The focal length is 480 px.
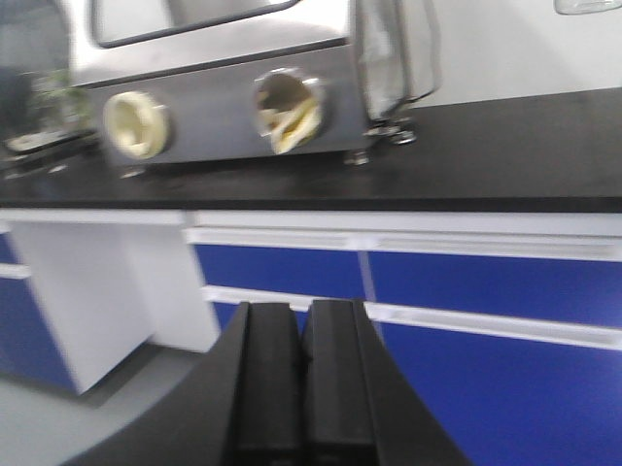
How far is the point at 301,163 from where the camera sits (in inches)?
41.00

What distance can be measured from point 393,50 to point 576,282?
693 mm

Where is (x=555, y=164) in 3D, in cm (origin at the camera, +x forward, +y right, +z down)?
(75.0, 39.5, -7.3)

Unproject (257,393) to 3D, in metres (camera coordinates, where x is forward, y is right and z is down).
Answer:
(0.082, -0.007, 0.031)

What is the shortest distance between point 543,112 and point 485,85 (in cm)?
33.5

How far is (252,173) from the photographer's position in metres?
1.042

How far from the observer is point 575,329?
72.0cm

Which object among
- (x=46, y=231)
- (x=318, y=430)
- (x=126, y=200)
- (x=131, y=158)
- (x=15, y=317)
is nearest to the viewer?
(x=318, y=430)

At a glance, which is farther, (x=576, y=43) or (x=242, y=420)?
(x=576, y=43)

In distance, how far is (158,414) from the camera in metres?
0.076

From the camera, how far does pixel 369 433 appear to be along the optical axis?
0.242 feet

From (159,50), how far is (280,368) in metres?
1.033

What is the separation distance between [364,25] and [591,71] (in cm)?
65.6

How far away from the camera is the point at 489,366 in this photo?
0.812m

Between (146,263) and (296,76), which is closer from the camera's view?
(296,76)

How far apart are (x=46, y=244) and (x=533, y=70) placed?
4.722 feet

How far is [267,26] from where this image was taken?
2.938ft

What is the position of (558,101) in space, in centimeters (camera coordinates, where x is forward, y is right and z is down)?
(107.8, 57.3, -24.6)

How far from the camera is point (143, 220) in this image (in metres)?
1.044

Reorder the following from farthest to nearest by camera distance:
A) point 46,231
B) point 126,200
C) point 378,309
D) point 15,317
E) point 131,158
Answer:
point 15,317, point 46,231, point 131,158, point 126,200, point 378,309

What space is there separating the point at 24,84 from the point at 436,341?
4.936 ft

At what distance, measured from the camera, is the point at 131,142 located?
3.694ft

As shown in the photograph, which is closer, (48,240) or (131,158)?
(131,158)
